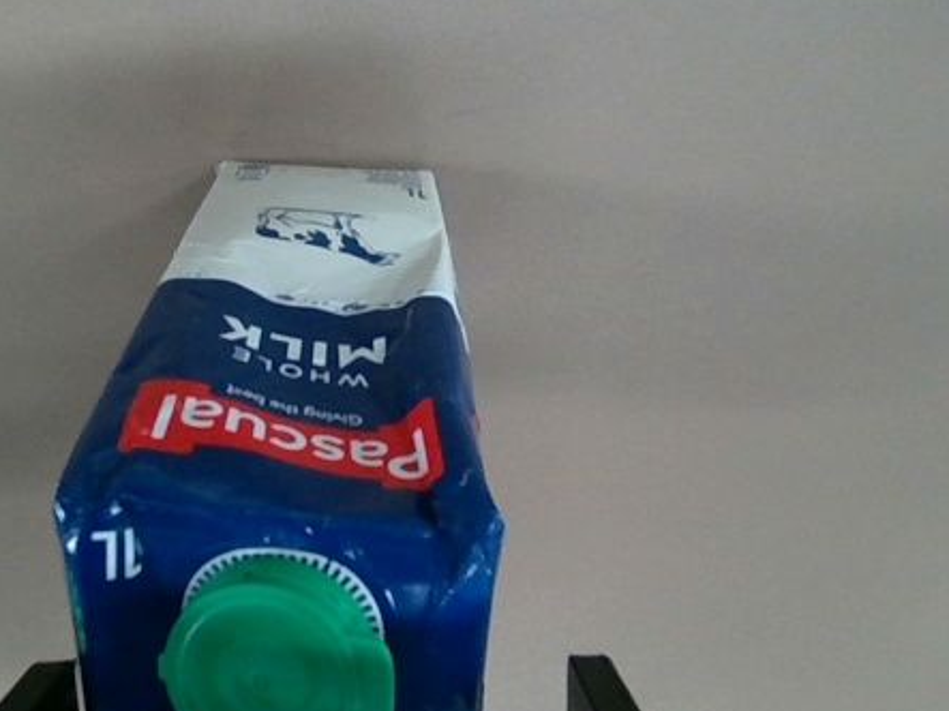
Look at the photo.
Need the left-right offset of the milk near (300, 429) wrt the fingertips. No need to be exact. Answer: 3 millimetres to the left.
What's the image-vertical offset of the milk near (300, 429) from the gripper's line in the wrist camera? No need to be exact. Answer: 50 millimetres up.
